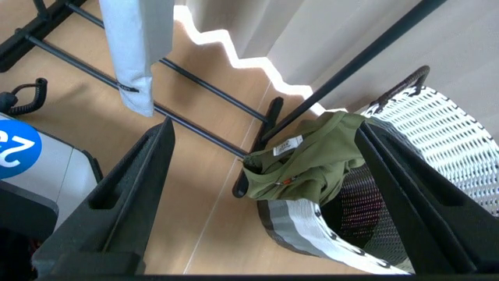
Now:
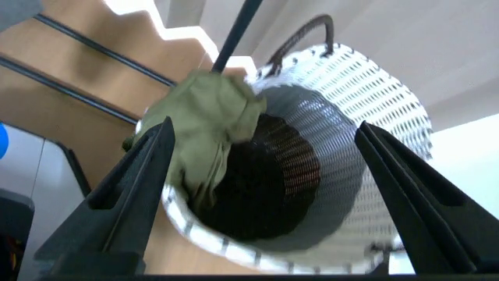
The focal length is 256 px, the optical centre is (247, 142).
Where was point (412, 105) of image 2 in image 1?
[484, 139]
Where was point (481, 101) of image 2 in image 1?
out of view
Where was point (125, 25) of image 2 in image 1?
[204, 53]
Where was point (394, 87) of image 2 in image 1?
[467, 122]
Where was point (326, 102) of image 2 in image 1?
[395, 132]
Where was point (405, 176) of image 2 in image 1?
on the gripper
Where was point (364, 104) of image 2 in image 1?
[435, 137]
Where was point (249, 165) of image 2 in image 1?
hidden
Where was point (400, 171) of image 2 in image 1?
on the gripper
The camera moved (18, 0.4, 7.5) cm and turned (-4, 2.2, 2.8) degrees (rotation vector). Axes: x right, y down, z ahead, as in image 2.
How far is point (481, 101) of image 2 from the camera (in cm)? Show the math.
In image 1: out of view, so can't triangulate
Estimated depth ~ 77.3 cm
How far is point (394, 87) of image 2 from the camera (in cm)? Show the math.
In image 1: (467, 122)
Lens distortion: small
Corrected for the turn = (467, 122) rotated by (4, -2.2, -2.8) degrees = (451, 95)
Shift in x = 451 - 394 = 57 px
Pixels from centre = 451 - 247 = 204 px
Depth = (focal length * move right - pixels from centre * move ahead) / shift = (256 * 18 - 204 * 7.5) / 57 = (4608 - 1530) / 57 = 3078 / 57 = 54.0 cm
